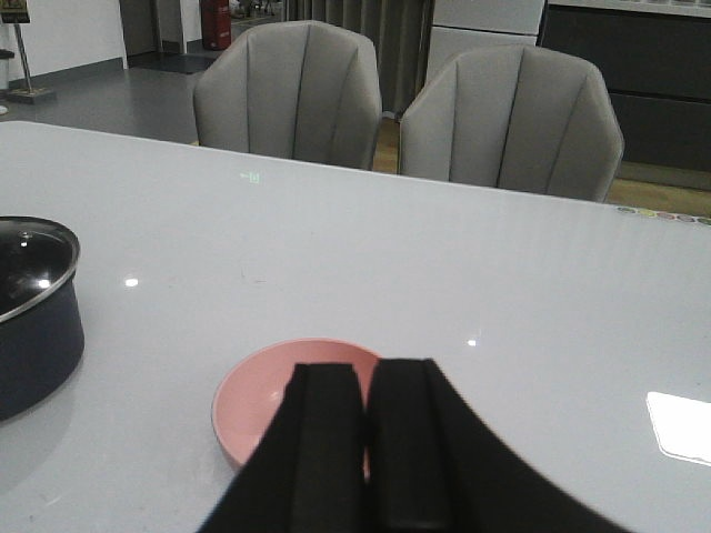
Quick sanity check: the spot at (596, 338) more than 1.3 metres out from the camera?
no
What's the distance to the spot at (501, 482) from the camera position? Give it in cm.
Somewhere near 7.1 centimetres.
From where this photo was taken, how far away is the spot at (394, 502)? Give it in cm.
It's roughly 7.5 centimetres from the lens.
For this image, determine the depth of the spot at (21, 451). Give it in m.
About 0.386 metres.
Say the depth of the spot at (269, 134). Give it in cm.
Looks like 144.7 centimetres.
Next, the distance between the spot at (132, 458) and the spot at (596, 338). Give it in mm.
Around 432 millimetres.
